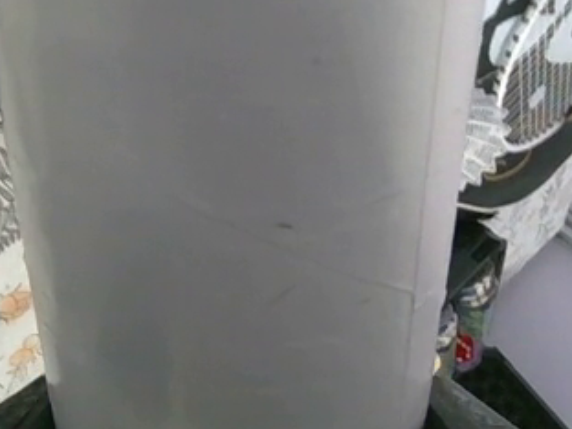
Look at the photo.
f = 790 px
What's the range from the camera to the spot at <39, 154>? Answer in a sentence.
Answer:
Relative to the camera, the spot at <39, 154> sits at a depth of 3.4 inches.
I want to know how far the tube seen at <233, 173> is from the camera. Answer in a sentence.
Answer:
The range from the camera to the tube seen at <233, 173> is 3.2 inches.
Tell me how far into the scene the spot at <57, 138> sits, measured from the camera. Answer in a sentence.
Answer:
In camera coordinates, the spot at <57, 138> has a depth of 3.3 inches.
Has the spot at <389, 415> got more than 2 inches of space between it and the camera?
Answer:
yes
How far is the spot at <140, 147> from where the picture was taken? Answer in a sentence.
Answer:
Relative to the camera, the spot at <140, 147> sits at a depth of 3.2 inches.
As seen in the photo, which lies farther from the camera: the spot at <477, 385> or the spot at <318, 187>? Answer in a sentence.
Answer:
Of the spot at <477, 385> and the spot at <318, 187>, the more remote from the camera is the spot at <477, 385>.
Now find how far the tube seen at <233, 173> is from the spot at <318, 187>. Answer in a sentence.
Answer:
Between the spot at <318, 187> and the tube seen at <233, 173>, the distance is 0.4 inches.
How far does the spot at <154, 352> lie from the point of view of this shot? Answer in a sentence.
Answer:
By my estimate, the spot at <154, 352> is 3.6 inches from the camera.
